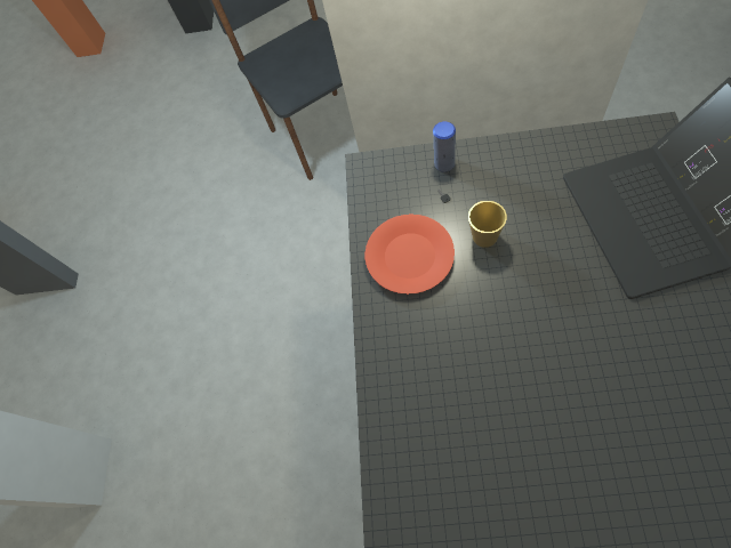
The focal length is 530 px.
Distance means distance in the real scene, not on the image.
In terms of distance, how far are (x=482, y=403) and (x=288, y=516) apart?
45.88 inches

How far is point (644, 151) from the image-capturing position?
4.152ft

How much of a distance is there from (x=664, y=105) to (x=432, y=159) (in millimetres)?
1738

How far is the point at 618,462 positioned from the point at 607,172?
2.198 feet

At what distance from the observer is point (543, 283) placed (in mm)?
1170

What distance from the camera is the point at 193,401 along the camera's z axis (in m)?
2.16

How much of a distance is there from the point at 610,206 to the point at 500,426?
0.58 m

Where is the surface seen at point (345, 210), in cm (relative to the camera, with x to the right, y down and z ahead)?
(-9.1, -29.5, 245.5)

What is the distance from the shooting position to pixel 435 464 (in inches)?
40.98

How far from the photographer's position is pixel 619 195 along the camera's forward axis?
122.3cm

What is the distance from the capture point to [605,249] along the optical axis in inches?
46.07

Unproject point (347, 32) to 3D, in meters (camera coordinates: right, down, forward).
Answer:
(-0.048, -0.674, 1.472)

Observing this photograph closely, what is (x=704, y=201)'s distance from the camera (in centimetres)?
115.7

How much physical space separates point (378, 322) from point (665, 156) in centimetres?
79.5

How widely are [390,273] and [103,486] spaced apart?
5.160 ft

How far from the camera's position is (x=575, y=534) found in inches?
37.50

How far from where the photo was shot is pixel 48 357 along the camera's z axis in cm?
234.5

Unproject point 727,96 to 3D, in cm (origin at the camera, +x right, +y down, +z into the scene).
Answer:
(78.0, -38.3, 110.5)
